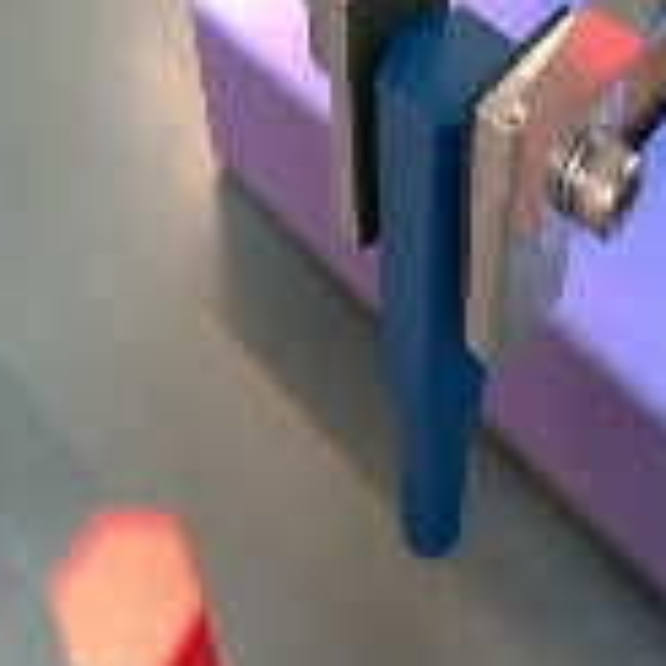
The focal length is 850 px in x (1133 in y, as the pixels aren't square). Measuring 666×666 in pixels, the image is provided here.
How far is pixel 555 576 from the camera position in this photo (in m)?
0.23

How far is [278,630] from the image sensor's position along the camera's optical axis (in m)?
0.23

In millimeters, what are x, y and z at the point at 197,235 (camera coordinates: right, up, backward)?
(-46, 25, -299)

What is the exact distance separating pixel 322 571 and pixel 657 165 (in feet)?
0.42

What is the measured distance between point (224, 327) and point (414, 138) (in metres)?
0.16

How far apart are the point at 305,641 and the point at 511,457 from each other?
0.248 ft

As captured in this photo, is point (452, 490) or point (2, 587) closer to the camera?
point (452, 490)

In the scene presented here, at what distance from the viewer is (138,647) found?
12.5 centimetres

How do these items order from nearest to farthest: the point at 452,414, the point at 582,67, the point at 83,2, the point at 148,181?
the point at 582,67 < the point at 452,414 < the point at 148,181 < the point at 83,2

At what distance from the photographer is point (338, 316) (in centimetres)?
28.1

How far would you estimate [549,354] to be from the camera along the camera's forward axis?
217 millimetres

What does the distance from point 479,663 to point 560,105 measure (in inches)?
5.61

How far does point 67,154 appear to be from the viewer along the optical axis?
31.9 centimetres

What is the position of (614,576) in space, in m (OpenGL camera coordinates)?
(0.081, -0.053, -0.234)

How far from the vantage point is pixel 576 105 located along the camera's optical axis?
11.4 cm

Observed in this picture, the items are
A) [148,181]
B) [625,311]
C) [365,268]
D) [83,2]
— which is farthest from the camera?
[83,2]

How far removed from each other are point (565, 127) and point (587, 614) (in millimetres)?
146

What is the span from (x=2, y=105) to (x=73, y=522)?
14.2 centimetres

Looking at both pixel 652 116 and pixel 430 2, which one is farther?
pixel 652 116

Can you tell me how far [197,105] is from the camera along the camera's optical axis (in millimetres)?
330

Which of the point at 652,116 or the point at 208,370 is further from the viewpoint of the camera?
the point at 208,370

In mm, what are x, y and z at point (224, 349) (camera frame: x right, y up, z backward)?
(-34, -4, -276)

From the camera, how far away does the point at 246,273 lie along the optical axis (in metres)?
0.29
